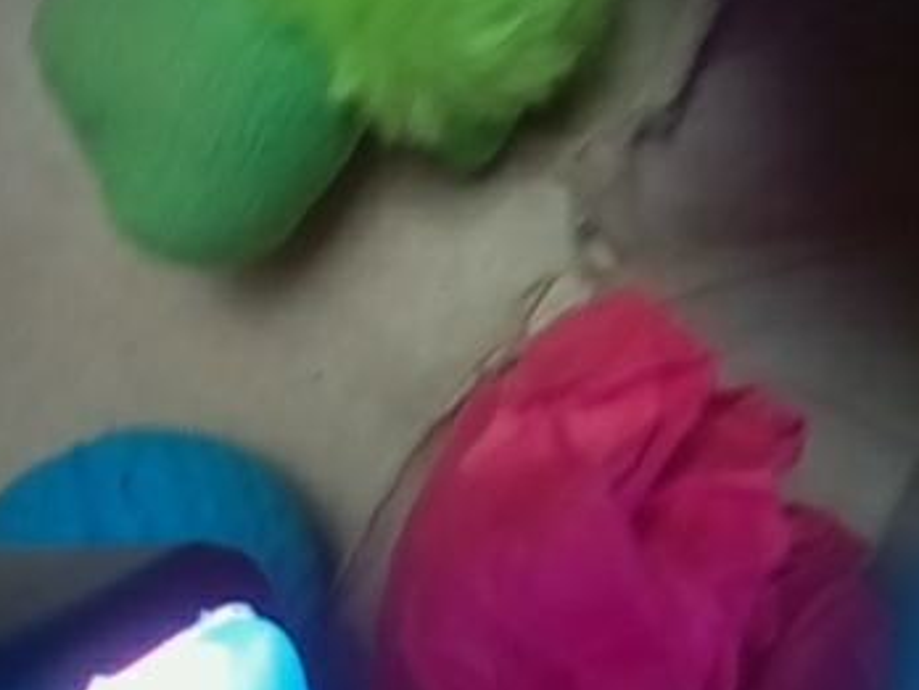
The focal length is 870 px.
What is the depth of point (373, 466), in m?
0.114
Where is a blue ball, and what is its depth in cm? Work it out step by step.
Location: (143, 487)
Edges: (30, 471), (325, 563)
Span in pixels = √((325 - 30)² + (563 - 471)²) = 309 px
Real span ≈ 3.4 cm
Depth = focal length · real span / span in pixels = 870 · 3.4 / 309 = 9.6 cm
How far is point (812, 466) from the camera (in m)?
0.114
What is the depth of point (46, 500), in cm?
8.9
